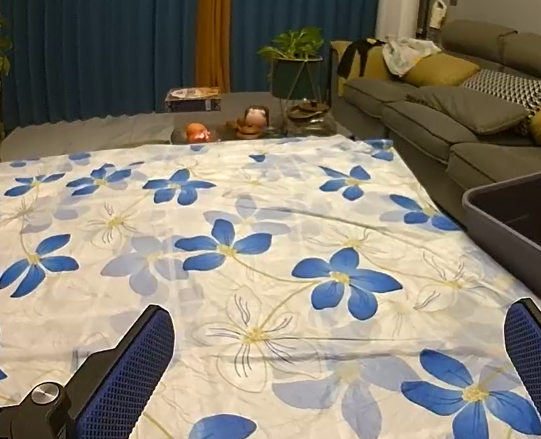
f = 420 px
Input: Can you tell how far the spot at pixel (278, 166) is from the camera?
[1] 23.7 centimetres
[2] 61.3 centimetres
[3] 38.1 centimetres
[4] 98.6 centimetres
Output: 2
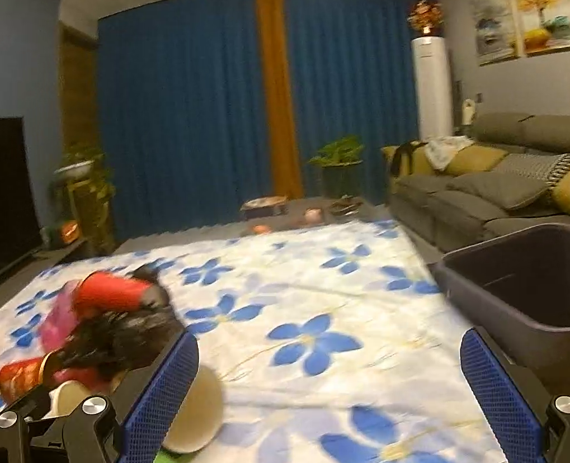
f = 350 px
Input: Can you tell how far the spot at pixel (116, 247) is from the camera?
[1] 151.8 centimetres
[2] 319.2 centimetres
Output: 2
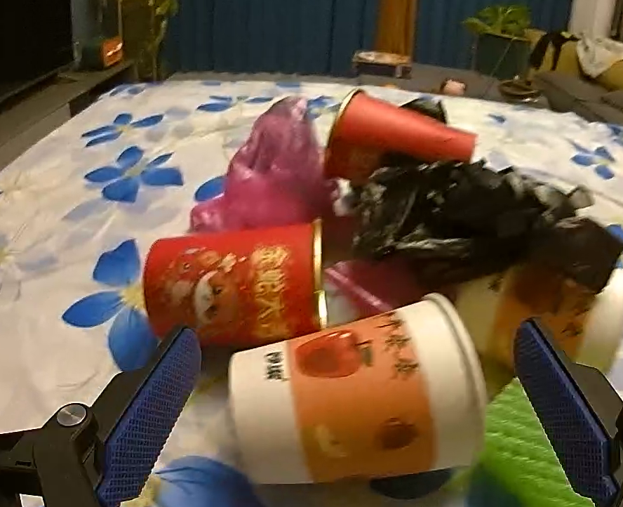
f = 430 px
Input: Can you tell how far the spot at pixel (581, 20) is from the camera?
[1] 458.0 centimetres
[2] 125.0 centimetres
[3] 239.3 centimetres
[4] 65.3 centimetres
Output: 3
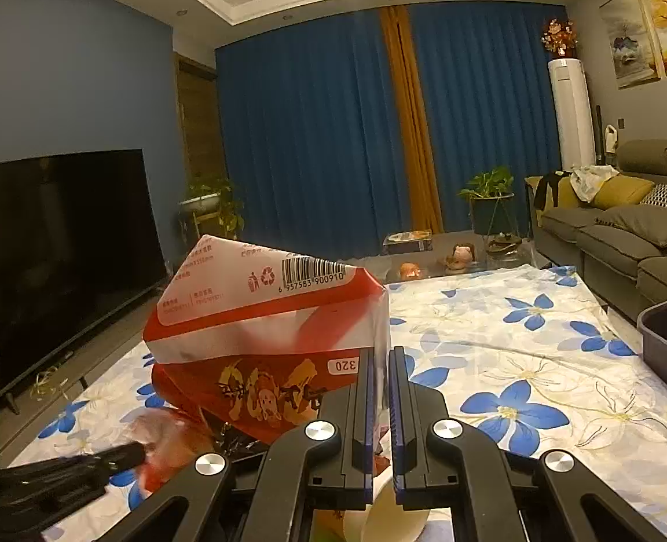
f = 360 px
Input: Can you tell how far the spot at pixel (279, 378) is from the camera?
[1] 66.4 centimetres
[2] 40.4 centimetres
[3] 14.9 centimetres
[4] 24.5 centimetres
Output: 3
